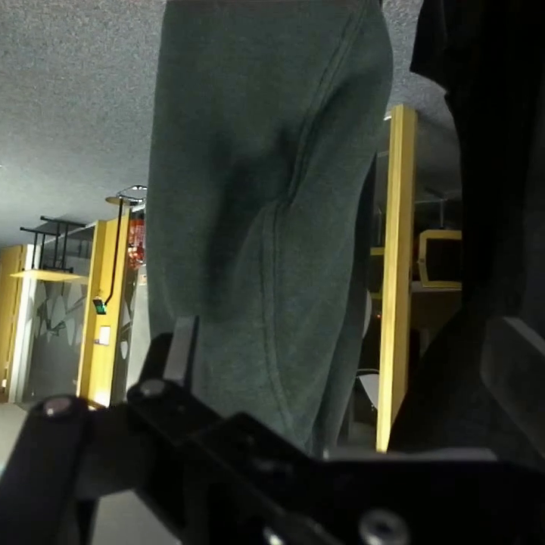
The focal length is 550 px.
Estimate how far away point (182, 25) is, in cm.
21.4
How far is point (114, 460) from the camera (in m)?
0.110
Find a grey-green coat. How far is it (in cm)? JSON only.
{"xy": [264, 190], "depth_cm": 21.2}
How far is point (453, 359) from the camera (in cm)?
31.2
